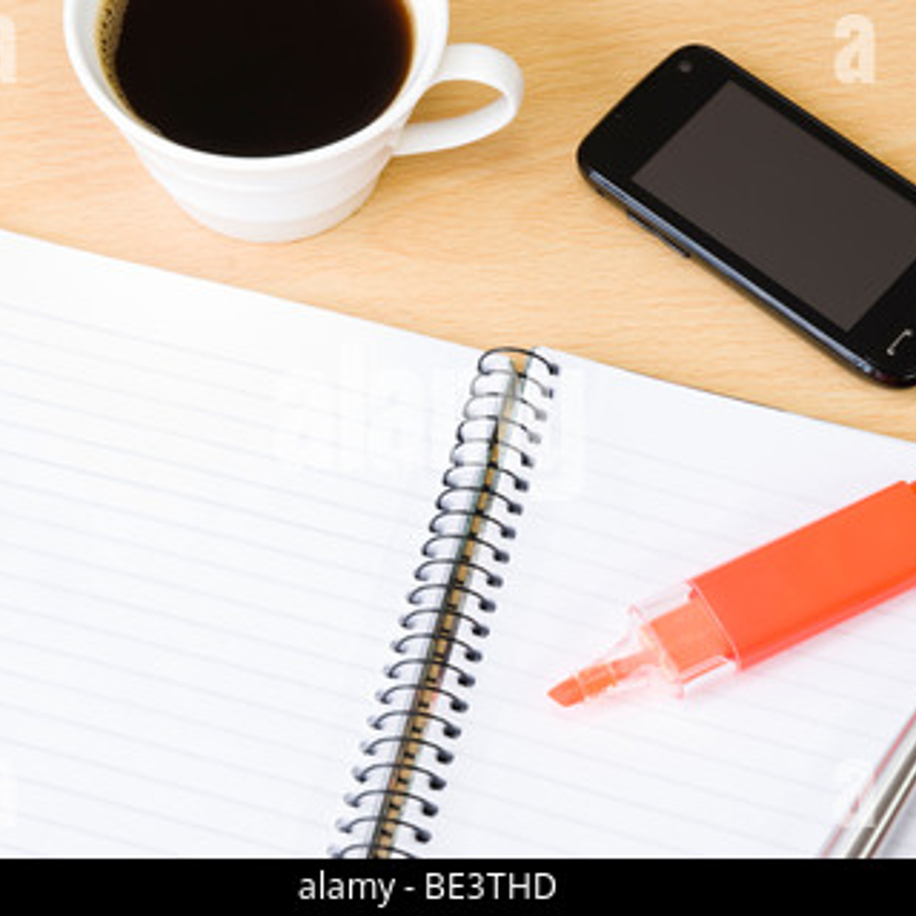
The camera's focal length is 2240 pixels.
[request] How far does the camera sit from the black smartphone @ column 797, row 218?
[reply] 53.6 centimeters
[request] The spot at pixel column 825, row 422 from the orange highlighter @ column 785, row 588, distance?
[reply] 4.7 centimeters
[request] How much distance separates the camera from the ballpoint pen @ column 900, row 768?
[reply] 49.9 centimeters
